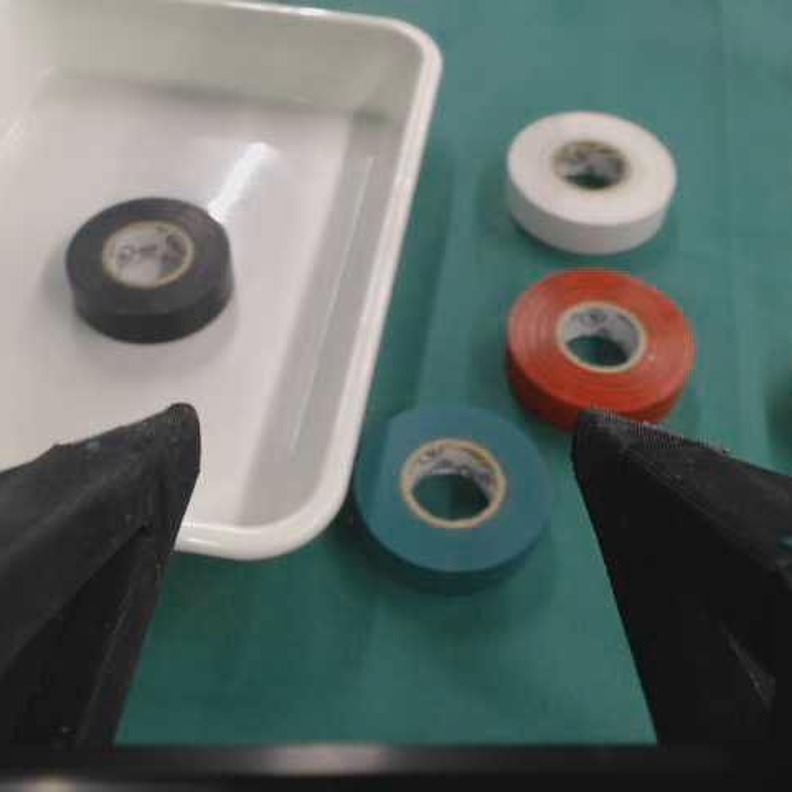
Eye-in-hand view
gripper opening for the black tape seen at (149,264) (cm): 6.4
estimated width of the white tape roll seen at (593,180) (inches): 2.9
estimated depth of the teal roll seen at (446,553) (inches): 13.9
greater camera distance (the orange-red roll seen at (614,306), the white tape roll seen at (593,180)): white tape roll
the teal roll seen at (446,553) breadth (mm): 68
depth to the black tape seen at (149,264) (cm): 44.8
